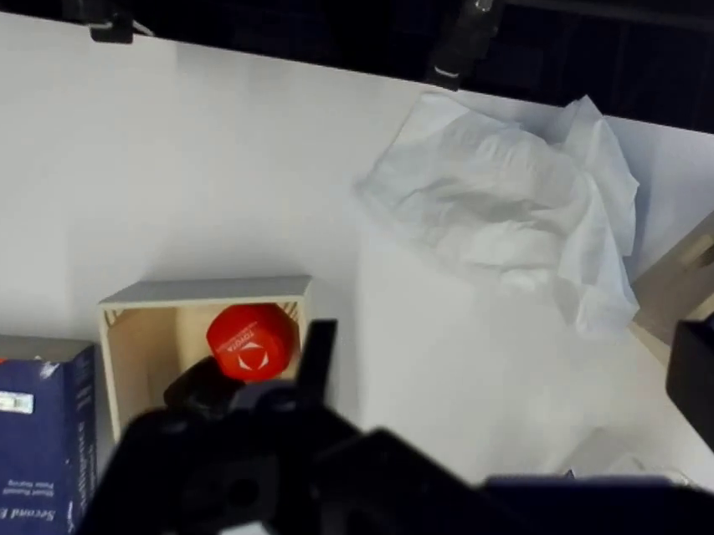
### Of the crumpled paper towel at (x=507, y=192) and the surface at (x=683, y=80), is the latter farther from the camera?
Yes.

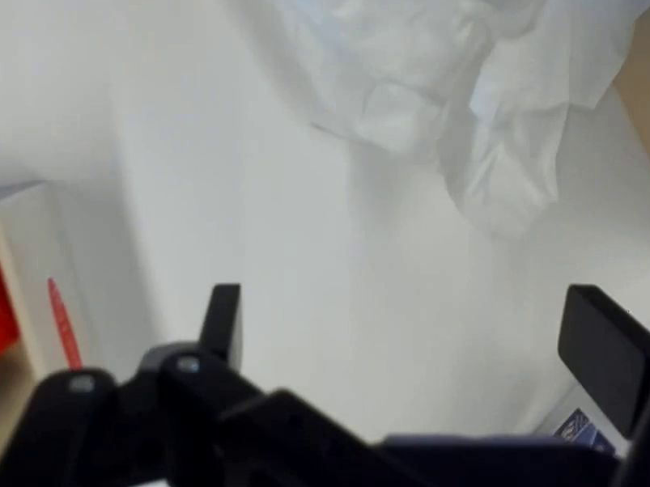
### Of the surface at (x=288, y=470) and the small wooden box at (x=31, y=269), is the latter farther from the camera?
Yes.

